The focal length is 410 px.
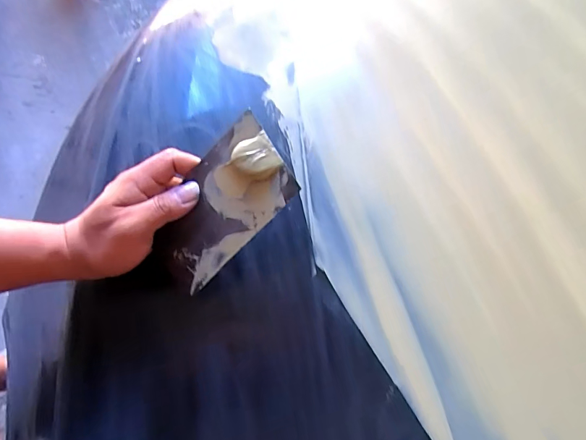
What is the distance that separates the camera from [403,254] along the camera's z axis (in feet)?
1.218

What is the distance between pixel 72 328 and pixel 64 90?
1.495 m

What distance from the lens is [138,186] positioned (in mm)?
310

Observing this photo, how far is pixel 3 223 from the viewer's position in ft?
0.987

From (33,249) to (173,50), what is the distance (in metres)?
0.287

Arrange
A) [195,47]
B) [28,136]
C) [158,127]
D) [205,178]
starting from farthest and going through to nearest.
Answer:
[28,136] > [195,47] > [158,127] > [205,178]

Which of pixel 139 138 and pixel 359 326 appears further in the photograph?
pixel 139 138

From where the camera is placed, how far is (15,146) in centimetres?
156.4

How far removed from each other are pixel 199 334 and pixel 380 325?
160 millimetres

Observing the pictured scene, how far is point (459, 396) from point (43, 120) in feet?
5.600

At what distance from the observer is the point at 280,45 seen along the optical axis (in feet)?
1.430

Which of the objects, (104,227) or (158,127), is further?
(158,127)

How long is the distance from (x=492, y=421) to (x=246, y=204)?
0.262 metres

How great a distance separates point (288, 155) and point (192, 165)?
0.105 metres

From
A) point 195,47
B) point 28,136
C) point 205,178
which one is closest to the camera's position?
point 205,178

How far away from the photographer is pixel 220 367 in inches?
13.83

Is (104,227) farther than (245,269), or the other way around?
(245,269)

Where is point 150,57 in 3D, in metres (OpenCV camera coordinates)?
(-0.172, -0.196, 0.489)

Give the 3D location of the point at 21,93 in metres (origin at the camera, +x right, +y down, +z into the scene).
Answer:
(-1.044, -0.485, 1.557)

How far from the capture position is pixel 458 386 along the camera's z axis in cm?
33.2

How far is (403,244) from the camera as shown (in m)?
0.374

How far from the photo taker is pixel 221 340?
14.11 inches

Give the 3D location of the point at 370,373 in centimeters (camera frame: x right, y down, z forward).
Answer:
(6.2, 12.2, 32.4)
